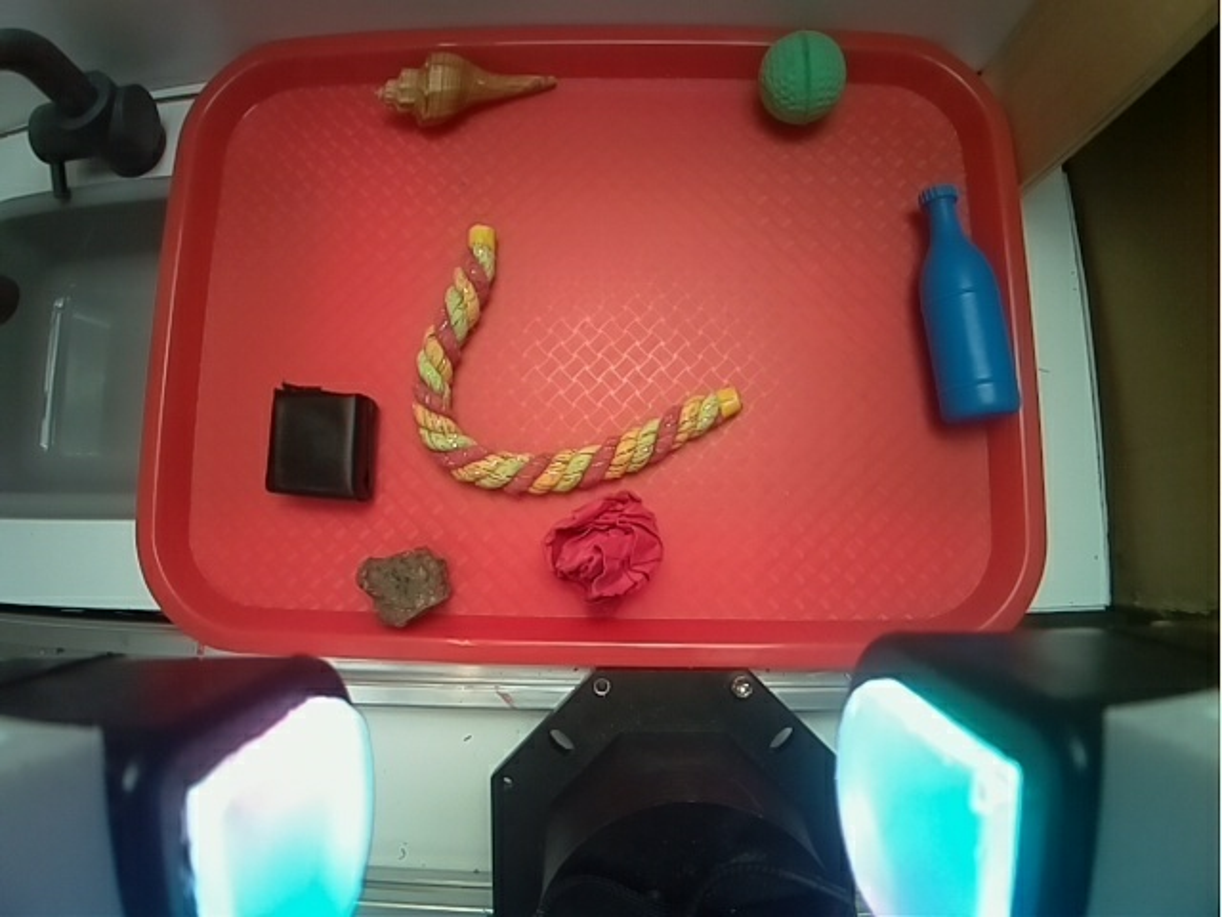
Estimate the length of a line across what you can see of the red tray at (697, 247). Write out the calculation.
Real size ~ 40.7 cm
Edge pixels: (155, 339), (1032, 352)
Size in pixels = sqrt((1032 - 155)**2 + (352 - 339)**2) = 877 px
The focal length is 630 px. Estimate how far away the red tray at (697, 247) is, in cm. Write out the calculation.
Depth = focal length * real size / size in pixels = 630 * 40.7 / 877 = 29.2 cm
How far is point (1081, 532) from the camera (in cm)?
28.8
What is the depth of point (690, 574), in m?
0.28
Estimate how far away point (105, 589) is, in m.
0.30
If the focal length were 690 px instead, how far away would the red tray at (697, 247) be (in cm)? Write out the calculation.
Depth = focal length * real size / size in pixels = 690 * 40.7 / 877 = 32.0 cm
